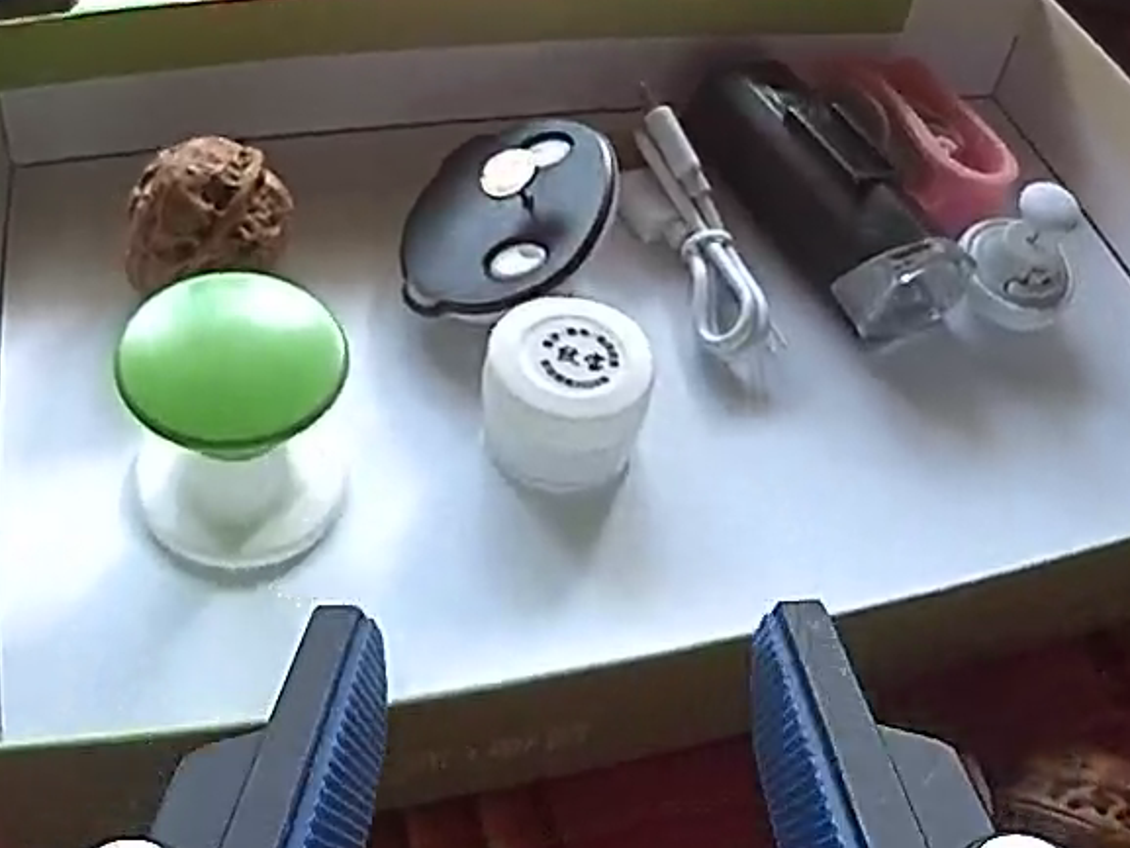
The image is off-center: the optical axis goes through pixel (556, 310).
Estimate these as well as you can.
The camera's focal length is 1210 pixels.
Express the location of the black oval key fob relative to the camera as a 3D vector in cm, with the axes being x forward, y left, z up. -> (21.0, 1.0, 1.9)
